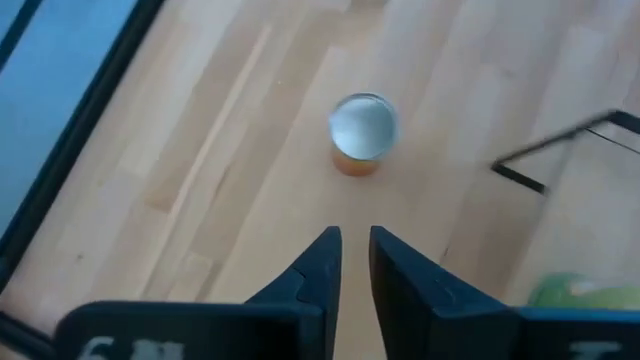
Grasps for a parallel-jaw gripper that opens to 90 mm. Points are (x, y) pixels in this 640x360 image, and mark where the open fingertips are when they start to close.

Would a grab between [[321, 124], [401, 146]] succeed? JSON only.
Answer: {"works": true}

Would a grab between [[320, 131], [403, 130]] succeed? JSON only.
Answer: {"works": true}

